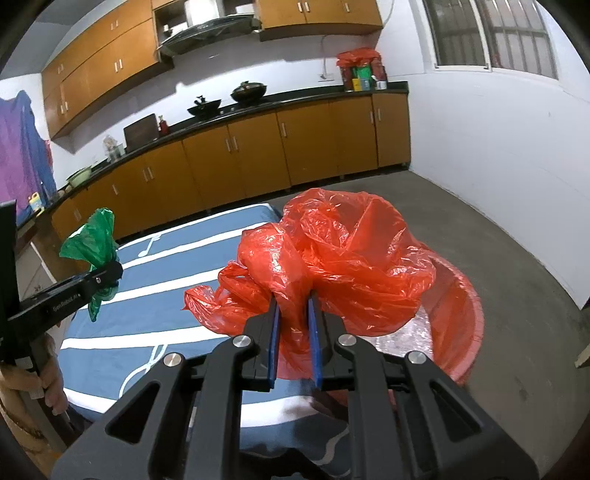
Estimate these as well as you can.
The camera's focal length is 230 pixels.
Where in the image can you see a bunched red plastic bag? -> x=339, y=254
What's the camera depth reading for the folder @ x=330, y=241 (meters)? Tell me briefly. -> The camera can't see the folder from here.
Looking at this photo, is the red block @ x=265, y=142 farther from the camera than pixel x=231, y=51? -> I can't see the red block here.
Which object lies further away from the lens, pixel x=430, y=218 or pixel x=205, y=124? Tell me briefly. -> Pixel x=205, y=124 is more distant.
